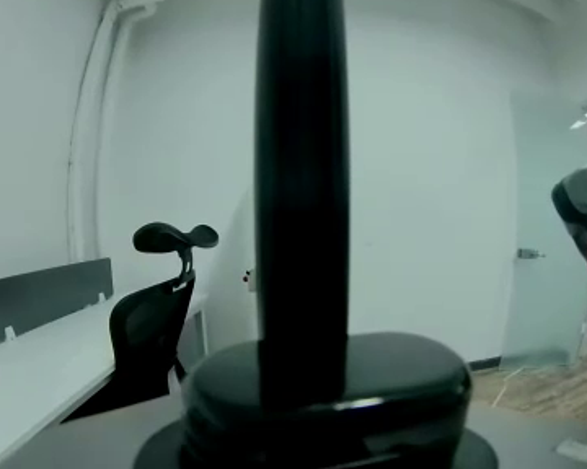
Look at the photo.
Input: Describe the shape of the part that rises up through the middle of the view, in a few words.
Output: Tall, straight column
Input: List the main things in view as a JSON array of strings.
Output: ["upright post with a rounded base", "office chair", "desk", "desk divider", "wall", "pipes", "glass door", "floor"]
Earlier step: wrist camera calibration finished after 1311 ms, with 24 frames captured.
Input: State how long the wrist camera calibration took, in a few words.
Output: 1311 ms
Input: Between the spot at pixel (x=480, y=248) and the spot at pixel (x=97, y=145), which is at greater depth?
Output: spot at pixel (x=480, y=248)
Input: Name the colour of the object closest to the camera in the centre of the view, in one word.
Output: Black
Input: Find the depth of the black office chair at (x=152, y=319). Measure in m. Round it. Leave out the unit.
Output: 0.7
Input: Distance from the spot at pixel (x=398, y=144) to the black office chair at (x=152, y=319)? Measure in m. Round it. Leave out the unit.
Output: 1.7
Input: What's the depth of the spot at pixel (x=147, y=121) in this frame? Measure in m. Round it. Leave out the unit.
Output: 1.5
